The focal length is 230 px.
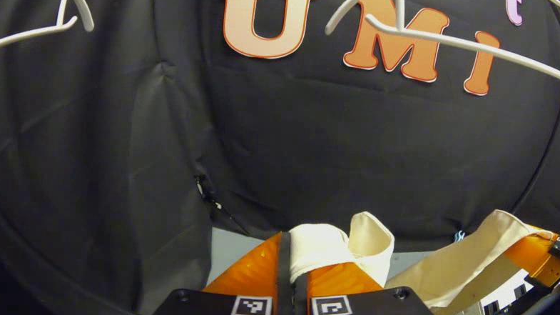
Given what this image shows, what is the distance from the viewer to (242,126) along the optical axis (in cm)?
85.0

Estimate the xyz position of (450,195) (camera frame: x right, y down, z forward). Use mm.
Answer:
(844, 247, 900)

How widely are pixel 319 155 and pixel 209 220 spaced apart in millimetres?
690

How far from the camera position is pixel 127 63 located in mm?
564

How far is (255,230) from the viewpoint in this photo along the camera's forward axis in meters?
1.190

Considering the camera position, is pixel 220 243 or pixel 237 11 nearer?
pixel 237 11

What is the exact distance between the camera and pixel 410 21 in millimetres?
541

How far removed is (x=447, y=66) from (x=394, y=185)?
1.998 feet

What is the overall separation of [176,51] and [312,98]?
1.791 ft

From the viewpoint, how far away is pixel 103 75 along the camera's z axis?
1.605 ft

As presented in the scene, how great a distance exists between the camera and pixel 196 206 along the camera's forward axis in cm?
101.2

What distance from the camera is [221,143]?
94.4 centimetres

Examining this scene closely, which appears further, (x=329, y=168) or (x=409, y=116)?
(x=329, y=168)

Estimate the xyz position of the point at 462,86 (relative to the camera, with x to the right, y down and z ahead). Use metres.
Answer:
(0.685, -0.281, 0.611)

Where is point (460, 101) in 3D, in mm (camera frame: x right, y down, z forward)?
(690, -222, 645)

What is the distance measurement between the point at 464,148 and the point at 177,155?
1229 mm

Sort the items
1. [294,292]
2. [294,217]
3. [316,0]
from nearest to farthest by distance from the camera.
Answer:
[294,292], [316,0], [294,217]

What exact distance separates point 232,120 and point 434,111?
2.540ft

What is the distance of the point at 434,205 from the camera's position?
3.117 ft

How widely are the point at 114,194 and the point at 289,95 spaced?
72.7 centimetres

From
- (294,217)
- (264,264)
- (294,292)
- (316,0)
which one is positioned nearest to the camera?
(294,292)

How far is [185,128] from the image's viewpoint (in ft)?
2.911

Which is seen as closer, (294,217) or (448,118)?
(448,118)
